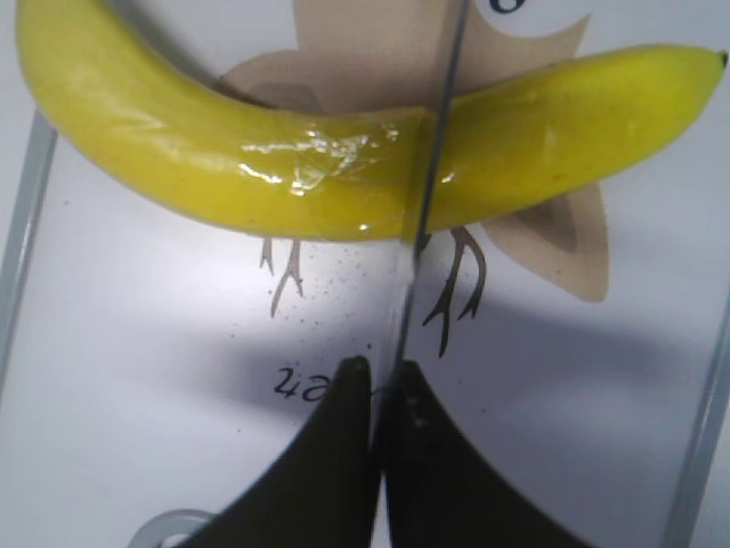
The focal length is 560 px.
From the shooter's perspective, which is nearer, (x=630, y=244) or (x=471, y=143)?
(x=471, y=143)

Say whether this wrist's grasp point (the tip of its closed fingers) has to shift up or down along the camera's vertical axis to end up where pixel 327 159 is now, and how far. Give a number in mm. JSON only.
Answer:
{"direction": "up", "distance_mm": 53}

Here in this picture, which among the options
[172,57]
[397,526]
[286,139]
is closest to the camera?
[397,526]

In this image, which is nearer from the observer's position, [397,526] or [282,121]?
[397,526]

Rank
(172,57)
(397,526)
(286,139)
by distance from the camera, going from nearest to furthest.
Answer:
(397,526) → (286,139) → (172,57)

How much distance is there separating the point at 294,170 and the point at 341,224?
0.051 ft

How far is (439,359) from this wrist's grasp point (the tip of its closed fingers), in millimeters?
41

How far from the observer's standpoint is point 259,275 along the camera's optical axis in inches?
6.03

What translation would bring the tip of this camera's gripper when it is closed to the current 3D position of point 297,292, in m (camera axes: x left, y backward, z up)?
(0.022, -0.034, 0.022)

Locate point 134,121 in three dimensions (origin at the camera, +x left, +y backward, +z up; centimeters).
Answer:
(4.9, -11.8, 2.8)

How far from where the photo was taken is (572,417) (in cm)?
16.0

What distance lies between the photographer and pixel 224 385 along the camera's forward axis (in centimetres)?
15.6

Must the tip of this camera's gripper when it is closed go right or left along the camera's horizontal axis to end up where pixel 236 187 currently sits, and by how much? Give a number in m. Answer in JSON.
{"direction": "left", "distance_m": 0.030}

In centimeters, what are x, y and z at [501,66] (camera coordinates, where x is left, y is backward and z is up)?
(-3.6, -15.1, 5.1)

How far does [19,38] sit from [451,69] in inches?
3.98

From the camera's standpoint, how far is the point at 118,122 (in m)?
0.118

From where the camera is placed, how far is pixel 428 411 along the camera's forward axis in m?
0.095

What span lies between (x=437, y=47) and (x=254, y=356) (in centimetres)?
9.8

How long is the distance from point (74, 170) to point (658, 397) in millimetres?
172

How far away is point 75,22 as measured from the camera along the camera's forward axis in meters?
0.117

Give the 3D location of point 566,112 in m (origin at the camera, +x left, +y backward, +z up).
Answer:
(-0.042, -0.121, 0.031)

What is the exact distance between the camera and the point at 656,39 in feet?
0.499

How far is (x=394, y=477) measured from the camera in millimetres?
98

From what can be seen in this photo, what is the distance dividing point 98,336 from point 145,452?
35mm

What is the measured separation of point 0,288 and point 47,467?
51 millimetres

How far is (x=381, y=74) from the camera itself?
150mm

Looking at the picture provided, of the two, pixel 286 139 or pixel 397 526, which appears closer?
pixel 397 526
